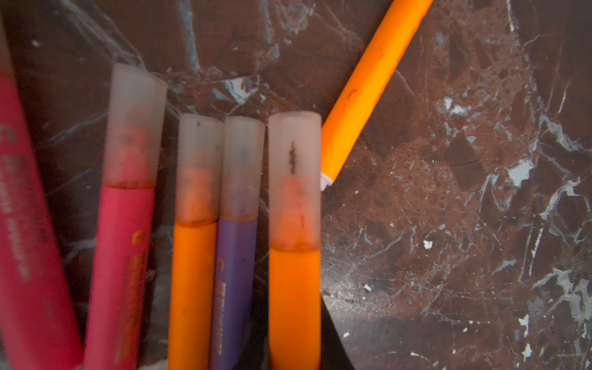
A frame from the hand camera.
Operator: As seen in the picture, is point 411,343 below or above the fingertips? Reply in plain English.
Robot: In the picture, point 411,343 is below the fingertips.
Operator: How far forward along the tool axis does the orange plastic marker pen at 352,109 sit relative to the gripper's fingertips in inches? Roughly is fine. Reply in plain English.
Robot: About 1 inch along the axis.
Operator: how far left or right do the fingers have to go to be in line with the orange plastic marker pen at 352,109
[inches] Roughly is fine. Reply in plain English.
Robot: Looks like 1 inch right.
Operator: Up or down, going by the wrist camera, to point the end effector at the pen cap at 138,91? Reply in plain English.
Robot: Move the hand up.
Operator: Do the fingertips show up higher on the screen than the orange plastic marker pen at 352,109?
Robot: No.
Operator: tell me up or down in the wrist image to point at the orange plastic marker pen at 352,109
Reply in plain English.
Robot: Direction: up.
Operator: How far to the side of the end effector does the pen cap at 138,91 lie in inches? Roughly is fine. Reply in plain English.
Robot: 2 inches left.
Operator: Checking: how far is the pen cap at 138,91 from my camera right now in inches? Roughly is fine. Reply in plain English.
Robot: Around 3 inches.
